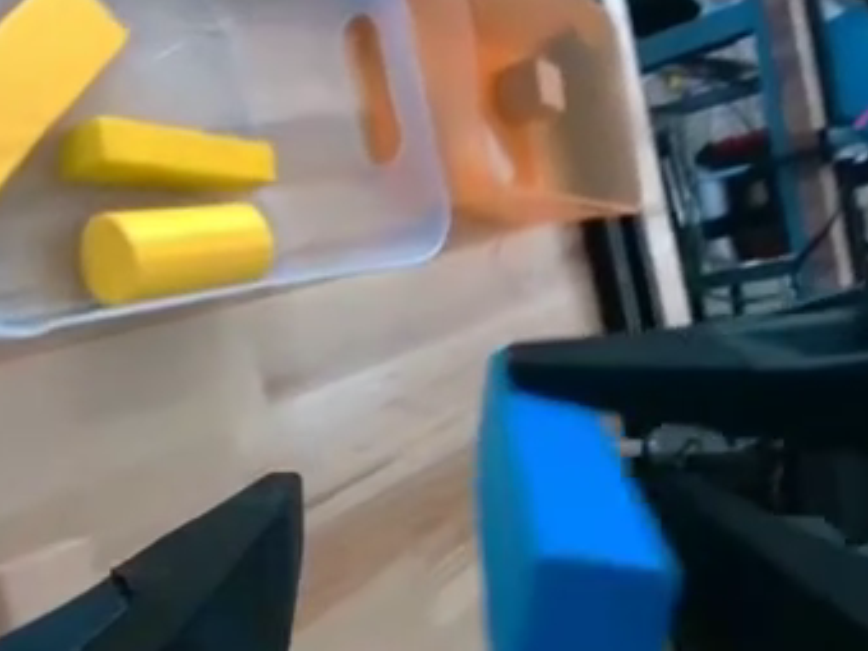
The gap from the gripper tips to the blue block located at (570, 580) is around 0.034 metres.
